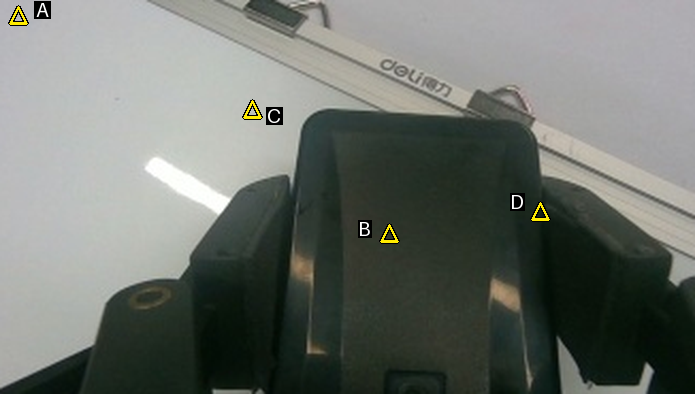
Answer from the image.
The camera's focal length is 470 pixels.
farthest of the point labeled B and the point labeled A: point labeled A
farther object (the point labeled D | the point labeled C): point labeled C
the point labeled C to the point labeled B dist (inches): 3
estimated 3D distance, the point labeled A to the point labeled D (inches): 7
